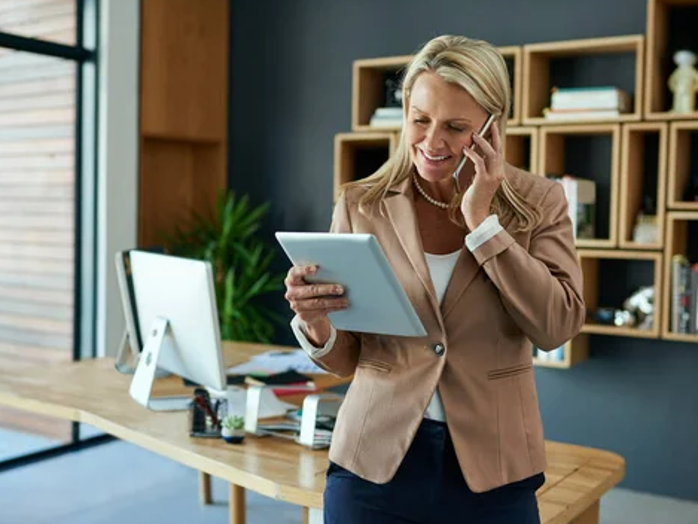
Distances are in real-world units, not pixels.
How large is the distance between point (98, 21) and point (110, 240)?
1.13 meters

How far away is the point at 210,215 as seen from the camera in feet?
17.7

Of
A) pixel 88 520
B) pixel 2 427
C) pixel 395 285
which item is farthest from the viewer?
pixel 2 427

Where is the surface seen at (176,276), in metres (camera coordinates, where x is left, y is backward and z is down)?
(0.47, -2.51, 0.04)

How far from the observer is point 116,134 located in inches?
188

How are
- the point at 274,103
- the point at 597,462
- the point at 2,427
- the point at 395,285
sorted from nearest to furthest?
the point at 395,285 < the point at 597,462 < the point at 2,427 < the point at 274,103

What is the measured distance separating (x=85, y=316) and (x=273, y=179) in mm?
1345

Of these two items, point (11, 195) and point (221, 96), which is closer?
point (11, 195)

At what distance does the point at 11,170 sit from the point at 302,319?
3.52 metres

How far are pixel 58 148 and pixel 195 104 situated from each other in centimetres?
86

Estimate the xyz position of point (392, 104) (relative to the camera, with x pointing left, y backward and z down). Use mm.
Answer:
(-221, -4737, -805)

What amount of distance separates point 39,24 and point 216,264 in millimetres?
1522

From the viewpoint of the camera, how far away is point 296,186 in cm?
528

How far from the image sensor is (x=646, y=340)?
166 inches

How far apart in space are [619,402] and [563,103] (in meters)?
1.40

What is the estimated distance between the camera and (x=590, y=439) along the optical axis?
14.4 ft

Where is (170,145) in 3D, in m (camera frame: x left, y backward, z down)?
(1.05, -5.41, -0.69)

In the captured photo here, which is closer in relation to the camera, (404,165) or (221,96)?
(404,165)

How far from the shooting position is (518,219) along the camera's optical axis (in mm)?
1412

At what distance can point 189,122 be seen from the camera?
5.23 metres

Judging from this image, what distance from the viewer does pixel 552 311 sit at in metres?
1.34

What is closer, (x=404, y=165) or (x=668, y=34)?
(x=404, y=165)

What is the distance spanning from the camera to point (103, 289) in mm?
4734
